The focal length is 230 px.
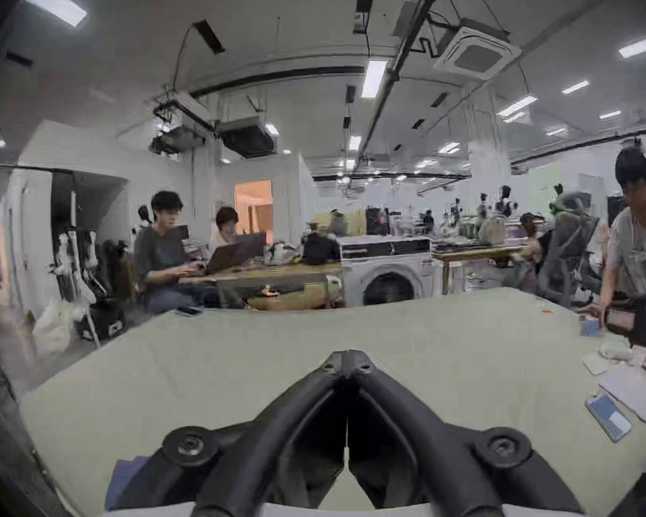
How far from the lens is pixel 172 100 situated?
3019 millimetres

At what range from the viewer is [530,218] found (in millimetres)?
1559

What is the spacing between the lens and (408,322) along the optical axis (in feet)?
2.766

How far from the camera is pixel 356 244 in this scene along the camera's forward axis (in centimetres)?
134.4

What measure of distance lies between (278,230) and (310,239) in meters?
4.994

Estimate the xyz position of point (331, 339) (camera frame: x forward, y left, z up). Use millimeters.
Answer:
(774, -28, -290)

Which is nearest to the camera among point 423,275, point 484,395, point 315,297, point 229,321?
point 484,395

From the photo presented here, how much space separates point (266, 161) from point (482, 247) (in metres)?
5.981

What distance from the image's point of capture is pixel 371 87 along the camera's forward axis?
3.176 meters

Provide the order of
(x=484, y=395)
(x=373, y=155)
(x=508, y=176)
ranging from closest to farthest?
1. (x=484, y=395)
2. (x=508, y=176)
3. (x=373, y=155)

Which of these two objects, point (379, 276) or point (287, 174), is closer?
point (379, 276)

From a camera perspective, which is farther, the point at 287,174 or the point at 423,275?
the point at 287,174

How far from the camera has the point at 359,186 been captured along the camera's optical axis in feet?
26.217

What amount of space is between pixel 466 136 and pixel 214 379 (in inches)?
322.14

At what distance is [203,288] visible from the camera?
4.816 ft

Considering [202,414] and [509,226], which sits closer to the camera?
[202,414]

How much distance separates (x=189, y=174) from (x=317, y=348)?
6.339 m

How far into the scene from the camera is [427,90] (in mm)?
5255

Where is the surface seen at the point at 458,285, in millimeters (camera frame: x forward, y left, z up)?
(2226, -1516, -313)

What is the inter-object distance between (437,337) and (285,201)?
19.443 ft

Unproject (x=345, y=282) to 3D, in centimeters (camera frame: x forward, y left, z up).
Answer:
(136.9, -13.7, -14.7)

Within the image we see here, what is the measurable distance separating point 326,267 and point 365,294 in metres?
0.326

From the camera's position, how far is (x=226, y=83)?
3.039m
